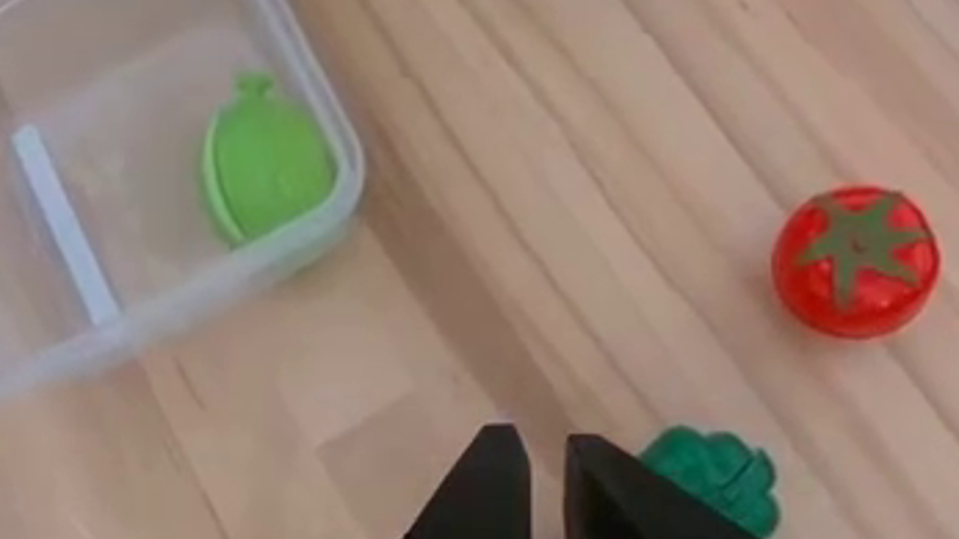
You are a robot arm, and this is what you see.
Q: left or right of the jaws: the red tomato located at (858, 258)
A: right
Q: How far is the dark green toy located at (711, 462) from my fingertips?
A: 0.198 m
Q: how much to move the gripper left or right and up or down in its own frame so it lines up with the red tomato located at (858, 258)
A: 0.130 m to the right / 0.032 m down
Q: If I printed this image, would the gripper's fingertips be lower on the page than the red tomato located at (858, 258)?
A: yes
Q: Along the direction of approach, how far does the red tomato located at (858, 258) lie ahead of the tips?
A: 0.197 m
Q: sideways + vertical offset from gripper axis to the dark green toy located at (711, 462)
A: 0.075 m to the right / 0.090 m down
